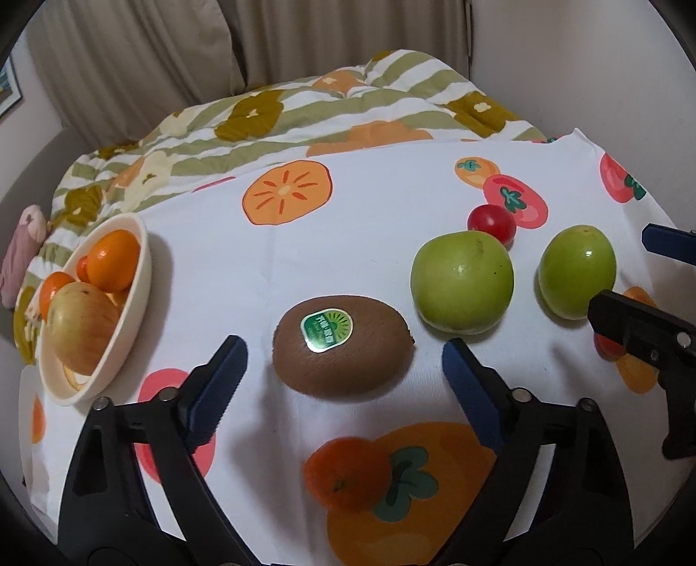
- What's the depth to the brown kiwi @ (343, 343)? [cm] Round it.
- 10cm.
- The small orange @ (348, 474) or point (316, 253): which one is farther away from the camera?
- Point (316, 253).
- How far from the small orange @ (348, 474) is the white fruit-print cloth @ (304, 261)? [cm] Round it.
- 13cm.
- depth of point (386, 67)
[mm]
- 764mm.
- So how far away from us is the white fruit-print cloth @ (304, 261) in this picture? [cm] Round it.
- 18cm.
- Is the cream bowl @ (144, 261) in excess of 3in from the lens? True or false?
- True.
